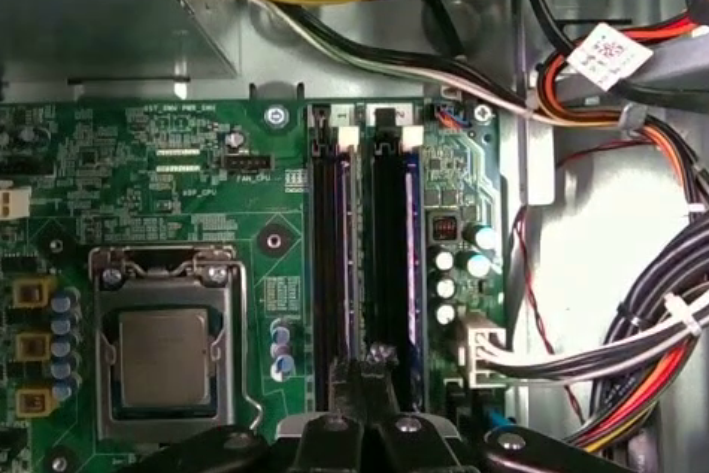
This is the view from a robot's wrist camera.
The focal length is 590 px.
dist the silver CPU near (163,361) to the green motherboard near (221,235)	0.046m.
camera-to-green motherboard near (221,235) distance	0.206m.
the silver CPU near (163,361) - width	0.030m.
camera-to-silver CPU near (163,361) distance	0.198m.
